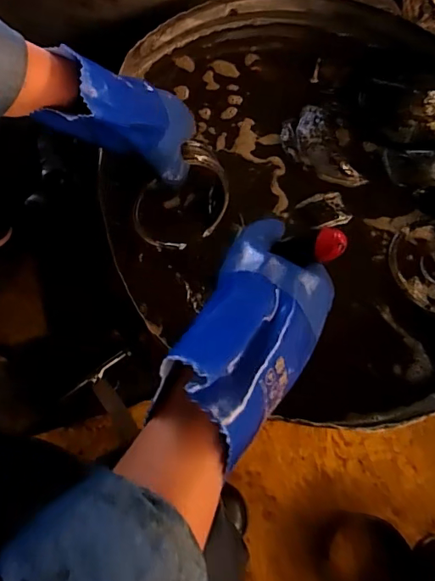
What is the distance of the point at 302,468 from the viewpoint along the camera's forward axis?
2.558 feet

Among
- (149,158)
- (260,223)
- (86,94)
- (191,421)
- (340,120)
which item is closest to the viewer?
(191,421)

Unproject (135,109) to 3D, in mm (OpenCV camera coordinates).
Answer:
(-71, -156, 377)

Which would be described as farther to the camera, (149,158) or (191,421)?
(149,158)

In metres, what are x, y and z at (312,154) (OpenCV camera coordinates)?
(0.114, -0.176, 0.597)

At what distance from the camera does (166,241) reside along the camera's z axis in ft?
1.807

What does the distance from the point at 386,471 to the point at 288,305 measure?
1.904ft

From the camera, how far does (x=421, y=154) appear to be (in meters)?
0.581

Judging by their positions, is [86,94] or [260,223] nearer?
[86,94]

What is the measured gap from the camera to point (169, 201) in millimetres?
557

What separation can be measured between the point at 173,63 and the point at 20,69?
32.6 cm

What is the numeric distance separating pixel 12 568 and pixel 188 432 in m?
0.106

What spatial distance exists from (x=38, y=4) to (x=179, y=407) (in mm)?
599

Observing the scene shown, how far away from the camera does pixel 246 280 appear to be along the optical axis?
0.325m

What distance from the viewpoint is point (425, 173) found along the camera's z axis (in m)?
0.580

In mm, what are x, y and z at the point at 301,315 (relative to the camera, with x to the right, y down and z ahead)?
(49, 11, 321)

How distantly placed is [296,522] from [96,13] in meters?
0.762

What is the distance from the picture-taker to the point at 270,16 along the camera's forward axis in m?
0.621

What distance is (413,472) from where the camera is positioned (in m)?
0.817

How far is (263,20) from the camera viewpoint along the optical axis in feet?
2.045

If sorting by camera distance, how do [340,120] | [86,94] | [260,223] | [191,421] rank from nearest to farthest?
[191,421] < [86,94] < [260,223] < [340,120]

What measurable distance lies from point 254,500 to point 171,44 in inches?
25.63
